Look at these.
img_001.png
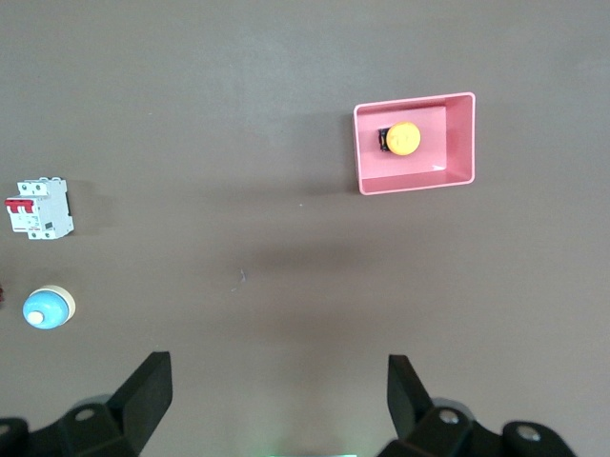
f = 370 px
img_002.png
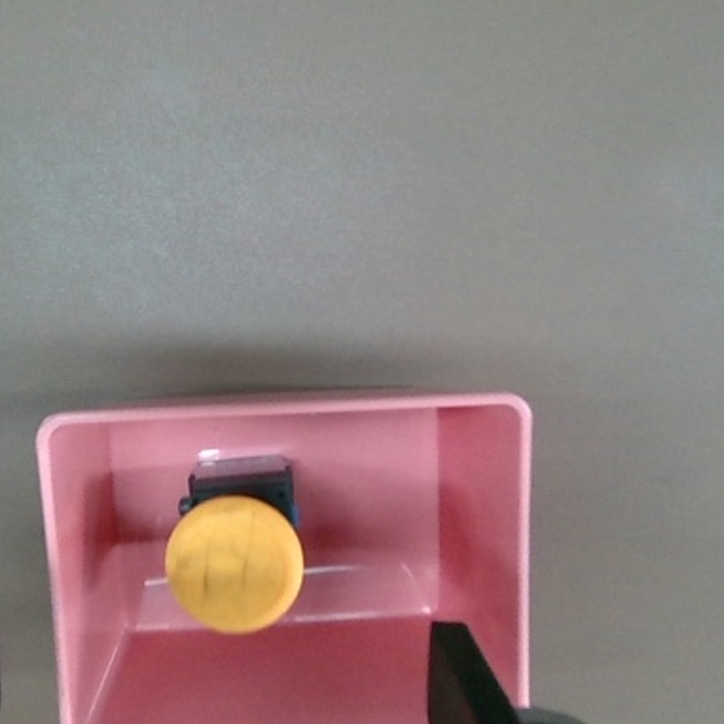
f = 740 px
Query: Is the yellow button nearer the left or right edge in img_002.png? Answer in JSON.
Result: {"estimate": "left"}
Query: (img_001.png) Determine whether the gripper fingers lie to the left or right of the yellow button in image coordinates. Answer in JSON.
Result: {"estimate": "left"}
